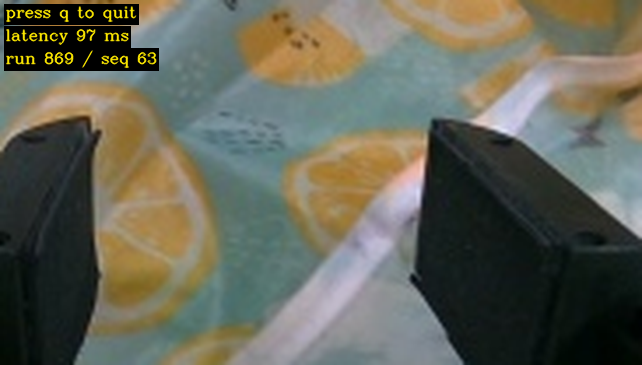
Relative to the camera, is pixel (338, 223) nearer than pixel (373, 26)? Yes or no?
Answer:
yes
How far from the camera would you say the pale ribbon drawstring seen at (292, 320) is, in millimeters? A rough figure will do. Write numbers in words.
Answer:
one hundred thirty-four millimetres
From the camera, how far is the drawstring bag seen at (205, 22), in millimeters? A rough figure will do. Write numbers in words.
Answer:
one hundred sixty-three millimetres
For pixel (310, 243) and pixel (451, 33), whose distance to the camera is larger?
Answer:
pixel (451, 33)
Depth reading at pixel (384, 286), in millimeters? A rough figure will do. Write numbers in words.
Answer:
one hundred thirty-seven millimetres
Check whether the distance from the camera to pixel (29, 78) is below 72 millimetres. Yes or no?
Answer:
no
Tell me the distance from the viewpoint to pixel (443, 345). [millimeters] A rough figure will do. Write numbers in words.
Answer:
one hundred eighteen millimetres
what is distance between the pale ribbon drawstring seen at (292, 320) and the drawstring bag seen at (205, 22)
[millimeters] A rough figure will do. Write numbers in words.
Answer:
sixty-nine millimetres
